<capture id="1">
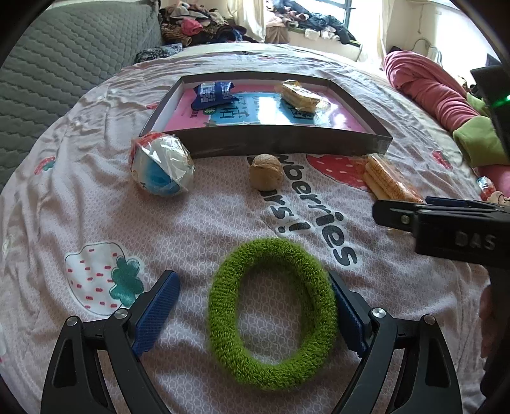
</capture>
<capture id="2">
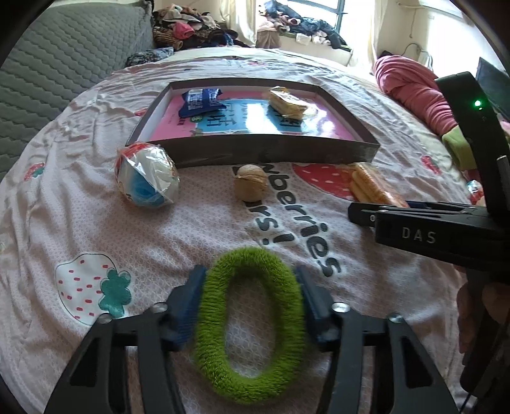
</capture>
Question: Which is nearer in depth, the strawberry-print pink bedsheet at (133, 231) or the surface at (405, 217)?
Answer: the surface at (405, 217)

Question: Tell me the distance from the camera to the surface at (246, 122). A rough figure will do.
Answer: around 25 cm

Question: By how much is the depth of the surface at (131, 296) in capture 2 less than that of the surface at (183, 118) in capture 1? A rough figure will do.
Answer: 13 cm

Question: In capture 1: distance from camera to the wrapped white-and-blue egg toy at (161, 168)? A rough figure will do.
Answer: around 13 cm

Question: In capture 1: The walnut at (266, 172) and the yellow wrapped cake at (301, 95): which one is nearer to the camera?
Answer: the walnut

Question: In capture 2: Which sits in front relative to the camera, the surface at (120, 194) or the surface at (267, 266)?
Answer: the surface at (267, 266)

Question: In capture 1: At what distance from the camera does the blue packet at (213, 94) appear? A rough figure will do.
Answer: around 25 cm

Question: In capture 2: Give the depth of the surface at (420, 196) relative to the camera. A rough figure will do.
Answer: around 19 cm

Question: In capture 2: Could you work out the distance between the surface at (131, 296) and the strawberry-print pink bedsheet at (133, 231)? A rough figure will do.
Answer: around 5 cm

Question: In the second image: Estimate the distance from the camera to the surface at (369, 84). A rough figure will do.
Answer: around 68 cm

